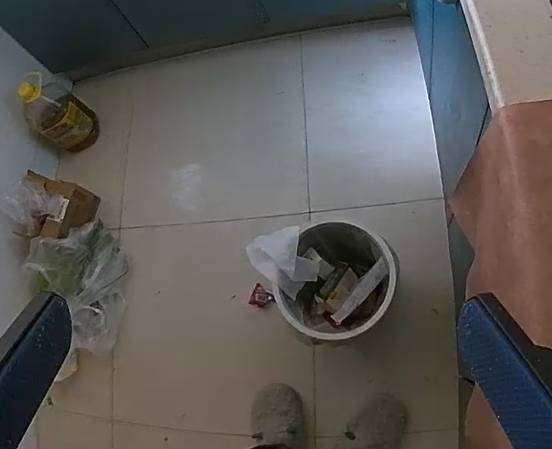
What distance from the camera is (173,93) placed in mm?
1490

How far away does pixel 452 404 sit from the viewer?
102.8 cm

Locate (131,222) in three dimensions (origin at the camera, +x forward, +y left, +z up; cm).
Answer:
(139.6, 44.0, 0.1)

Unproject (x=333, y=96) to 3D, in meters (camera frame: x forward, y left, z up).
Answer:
(1.330, -0.168, 0.370)

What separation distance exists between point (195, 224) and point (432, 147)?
2.285ft

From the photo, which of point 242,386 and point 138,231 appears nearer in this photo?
point 242,386

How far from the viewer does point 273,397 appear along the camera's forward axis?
110.2cm

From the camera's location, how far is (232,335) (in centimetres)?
122.3

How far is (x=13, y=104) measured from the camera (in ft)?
4.323

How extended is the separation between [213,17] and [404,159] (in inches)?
27.28

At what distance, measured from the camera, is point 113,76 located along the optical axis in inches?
62.63

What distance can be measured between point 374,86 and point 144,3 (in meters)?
0.718

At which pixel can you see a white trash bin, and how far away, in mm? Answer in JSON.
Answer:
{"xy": [311, 331], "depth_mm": 909}

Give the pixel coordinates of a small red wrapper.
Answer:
(260,294)

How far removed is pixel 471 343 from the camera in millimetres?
111

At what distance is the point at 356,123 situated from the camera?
4.229 feet

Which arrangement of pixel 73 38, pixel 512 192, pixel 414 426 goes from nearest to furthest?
1. pixel 512 192
2. pixel 414 426
3. pixel 73 38

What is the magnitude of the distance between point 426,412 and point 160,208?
36.84 inches

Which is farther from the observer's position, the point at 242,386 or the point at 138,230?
the point at 138,230

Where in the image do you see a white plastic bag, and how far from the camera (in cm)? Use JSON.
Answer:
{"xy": [273, 249], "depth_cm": 95.5}
